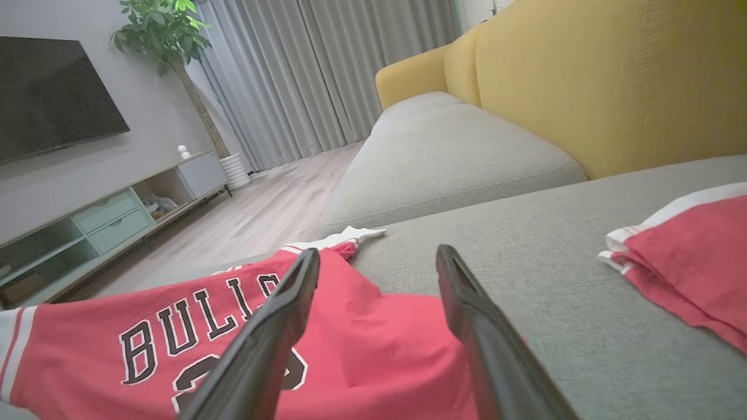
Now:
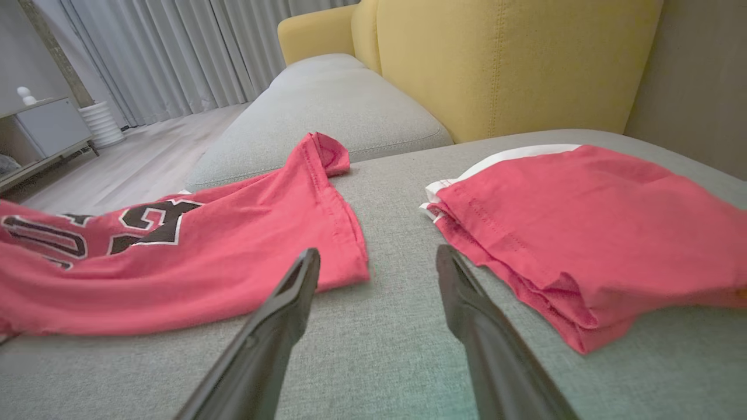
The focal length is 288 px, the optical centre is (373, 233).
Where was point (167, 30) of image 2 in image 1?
[284, 91]
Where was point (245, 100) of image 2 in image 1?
[345, 143]
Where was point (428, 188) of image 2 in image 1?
[610, 235]
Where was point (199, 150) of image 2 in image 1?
[310, 189]
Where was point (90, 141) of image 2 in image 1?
[226, 185]
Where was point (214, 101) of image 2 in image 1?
[320, 147]
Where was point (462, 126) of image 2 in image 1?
[597, 157]
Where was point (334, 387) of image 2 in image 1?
out of view
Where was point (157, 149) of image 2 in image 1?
[276, 189]
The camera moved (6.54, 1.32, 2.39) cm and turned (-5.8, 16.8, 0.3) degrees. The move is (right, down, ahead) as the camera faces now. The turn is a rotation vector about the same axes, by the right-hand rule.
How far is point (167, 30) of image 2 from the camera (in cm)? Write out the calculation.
Same point in image 1: (284, 91)
Lens distortion: too large to triangulate
Estimated depth ≈ 276.6 cm
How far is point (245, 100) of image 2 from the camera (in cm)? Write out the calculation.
Same point in image 1: (345, 143)
Lens distortion: small
With the camera's turn undone = (345, 143) rotated by (5.8, -16.8, -0.3) degrees = (251, 101)
Shift in x = 251 − 245 = 6 px, too small to triangulate
Estimated depth ≈ 324.1 cm
